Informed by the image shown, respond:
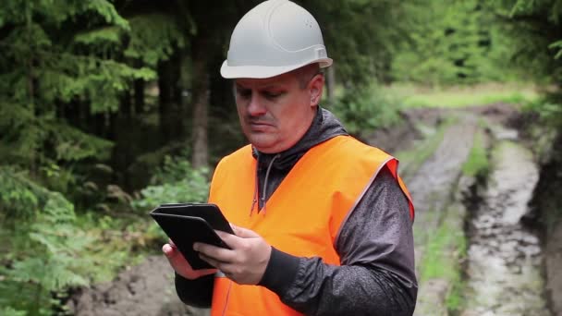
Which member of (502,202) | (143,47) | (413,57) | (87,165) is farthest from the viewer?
(413,57)

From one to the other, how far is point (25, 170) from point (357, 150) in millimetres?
5024

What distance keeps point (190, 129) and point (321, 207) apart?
9085 millimetres

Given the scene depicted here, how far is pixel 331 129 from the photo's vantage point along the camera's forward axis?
2.21 m

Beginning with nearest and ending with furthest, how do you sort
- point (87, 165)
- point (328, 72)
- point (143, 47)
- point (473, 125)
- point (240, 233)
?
point (240, 233), point (143, 47), point (87, 165), point (328, 72), point (473, 125)

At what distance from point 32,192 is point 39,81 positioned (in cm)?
246

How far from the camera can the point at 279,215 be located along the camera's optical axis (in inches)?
81.6

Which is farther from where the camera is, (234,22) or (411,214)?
(234,22)

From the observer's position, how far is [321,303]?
1.83 metres

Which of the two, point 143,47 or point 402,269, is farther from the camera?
point 143,47

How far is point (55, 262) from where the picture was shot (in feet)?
18.5

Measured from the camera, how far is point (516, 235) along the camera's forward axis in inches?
436

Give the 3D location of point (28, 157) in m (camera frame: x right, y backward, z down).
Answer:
(-2.66, -6.94, 0.00)

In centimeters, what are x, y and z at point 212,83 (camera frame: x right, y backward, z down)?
(-133, -1276, -144)

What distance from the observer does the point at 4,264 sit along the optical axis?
6.08 meters

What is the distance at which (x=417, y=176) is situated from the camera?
14594 mm

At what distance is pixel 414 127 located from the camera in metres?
25.9

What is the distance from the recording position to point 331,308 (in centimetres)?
183

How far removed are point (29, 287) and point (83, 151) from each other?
193cm

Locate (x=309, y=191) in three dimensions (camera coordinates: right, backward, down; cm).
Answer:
(9, -204, 10)

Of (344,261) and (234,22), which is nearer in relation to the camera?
(344,261)

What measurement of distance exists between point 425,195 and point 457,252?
3282mm

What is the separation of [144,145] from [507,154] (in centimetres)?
1183
